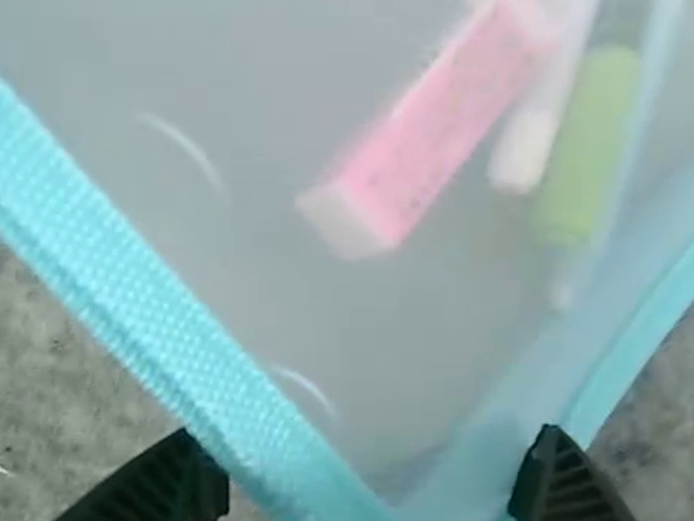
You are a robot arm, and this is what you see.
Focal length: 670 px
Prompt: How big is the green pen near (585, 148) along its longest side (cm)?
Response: Approximately 5.0 cm.

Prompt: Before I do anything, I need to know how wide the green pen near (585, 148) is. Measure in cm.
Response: 1.7 cm or so.

